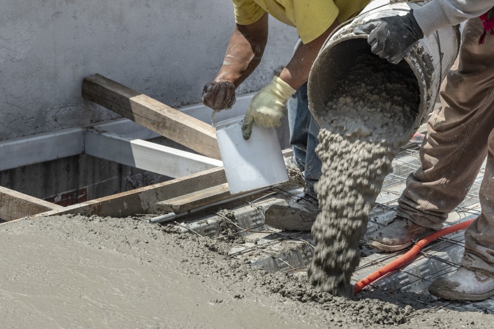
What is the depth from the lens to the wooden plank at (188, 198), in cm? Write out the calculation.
Opposite edges: (156, 211), (229, 190)
True span across the line of sight ≈ 38.4 cm
Span in pixels = √((229 - 156)² + (211 - 190)²) = 76 px
Focal length ≈ 640 px
Depth = focal length × true span / span in pixels = 640 × 38.4 / 76 = 323.4 cm
